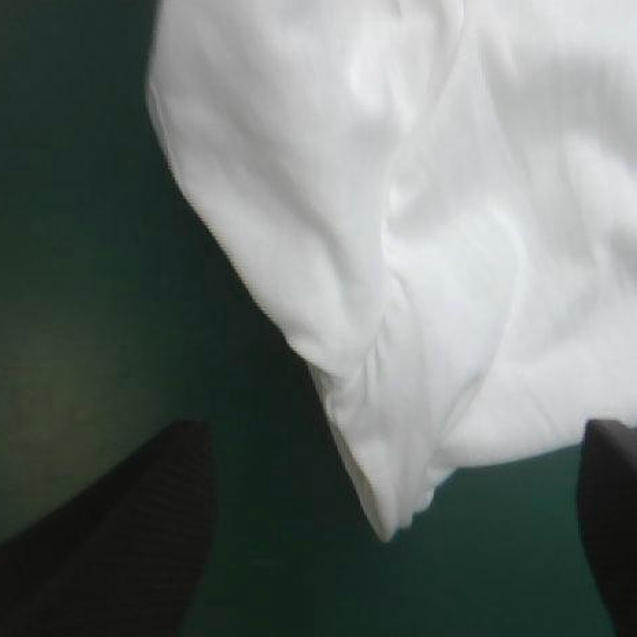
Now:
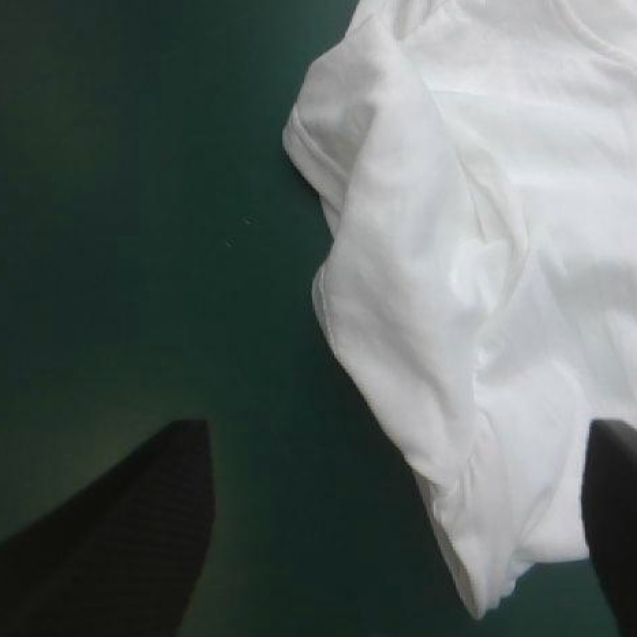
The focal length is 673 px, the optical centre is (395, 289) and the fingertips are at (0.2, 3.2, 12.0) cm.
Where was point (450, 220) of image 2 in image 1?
out of view
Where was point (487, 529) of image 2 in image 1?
[397, 431]
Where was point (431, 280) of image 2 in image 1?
[319, 69]
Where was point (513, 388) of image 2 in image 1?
[436, 242]
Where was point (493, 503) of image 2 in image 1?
[406, 396]
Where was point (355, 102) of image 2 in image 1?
out of view
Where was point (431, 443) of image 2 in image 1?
[322, 319]
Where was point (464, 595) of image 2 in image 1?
[368, 511]
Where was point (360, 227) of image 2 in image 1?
out of view
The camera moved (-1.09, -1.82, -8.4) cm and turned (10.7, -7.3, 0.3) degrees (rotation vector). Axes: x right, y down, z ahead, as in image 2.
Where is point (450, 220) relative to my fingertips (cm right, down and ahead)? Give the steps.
Match in image 1: out of view, so can't triangulate
Depth by eye ≈ 28.1 cm
Right of the camera = (x - centre x) · depth / focal length = (450 - 395) · 28.1 / 673 = 2.3 cm
Down from the camera = (y - centre y) · depth / focal length = (220 - 289) · 28.1 / 673 = -2.9 cm
From the fingertips = (right, down, depth) - fingertips = (2.3, -2.9, 28.1) - (0.2, 3.2, 12.0) = (2.1, -6.1, 16.1) cm
Would the fingertips close on that exact spot? no
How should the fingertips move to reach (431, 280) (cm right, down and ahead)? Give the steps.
Match in image 1: (319, 69)
Lens distortion: small
Without the rotation = (319, 69) rotated by (-10.7, 7.3, -0.3) degrees = (406, 203)
Disparity in y = 203 - 280 = -77 px
Pixels from centre = 203 - 289 = -86 px
Depth = (focal length · move down - pixels from centre · move ahead) / disparity = (673 · (-1.82) - (-86) · (-8.4)) / (-77) = (-1224.86 - 722.4) / (-77) = -1947.26 / (-77) = 25.3 cm
Right of the camera = (x - centre x) · depth / focal length = (431 - 395) · 25.3 / 673 = 1.4 cm
Down from the camera = (y - centre y) · depth / focal length = (280 - 289) · 25.3 / 673 = -0.3 cm
From the fingertips = (right, down, depth) - fingertips = (1.4, -0.3, 25.3) - (0.2, 3.2, 12.0) = (1.2, -3.5, 13.3) cm
Would the fingertips close on that exact spot? no
